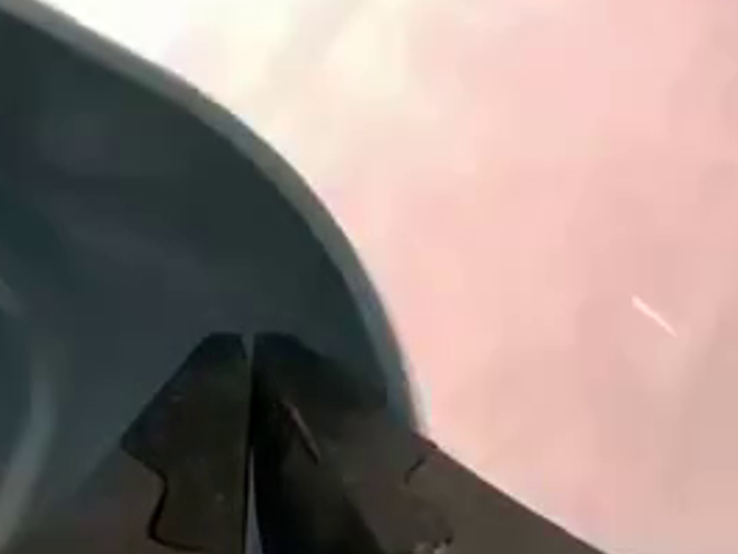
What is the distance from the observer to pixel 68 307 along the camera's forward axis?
6.84 inches

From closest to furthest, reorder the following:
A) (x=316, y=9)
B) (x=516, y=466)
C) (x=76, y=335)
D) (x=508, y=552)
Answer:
1. (x=508, y=552)
2. (x=76, y=335)
3. (x=316, y=9)
4. (x=516, y=466)

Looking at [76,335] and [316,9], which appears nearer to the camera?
[76,335]

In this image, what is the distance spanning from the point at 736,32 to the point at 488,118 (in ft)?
0.287

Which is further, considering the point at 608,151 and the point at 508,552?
the point at 608,151

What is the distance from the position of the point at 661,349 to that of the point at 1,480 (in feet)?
0.607

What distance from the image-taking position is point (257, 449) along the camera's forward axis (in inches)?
3.50

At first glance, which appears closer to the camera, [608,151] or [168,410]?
[168,410]

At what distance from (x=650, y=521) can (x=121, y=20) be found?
20.0cm

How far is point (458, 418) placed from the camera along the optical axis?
0.248 m

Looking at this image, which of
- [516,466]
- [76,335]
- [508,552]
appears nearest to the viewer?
[508,552]

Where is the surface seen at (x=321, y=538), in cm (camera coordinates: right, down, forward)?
(-0.4, 2.1, 7.4)

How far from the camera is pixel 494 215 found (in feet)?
0.819

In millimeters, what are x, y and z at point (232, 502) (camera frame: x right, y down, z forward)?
(-10, 16, 65)

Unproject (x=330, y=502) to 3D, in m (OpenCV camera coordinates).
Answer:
(-0.003, 0.017, 0.071)

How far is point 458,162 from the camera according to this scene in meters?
0.243

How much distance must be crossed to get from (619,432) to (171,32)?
16.5 cm

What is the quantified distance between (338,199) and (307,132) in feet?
0.060

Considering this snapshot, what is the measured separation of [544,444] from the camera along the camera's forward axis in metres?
0.261

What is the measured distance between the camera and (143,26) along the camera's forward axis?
20.2 centimetres

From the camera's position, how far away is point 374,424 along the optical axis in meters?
0.081

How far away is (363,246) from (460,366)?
0.042 m

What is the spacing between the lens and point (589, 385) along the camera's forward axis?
0.874ft
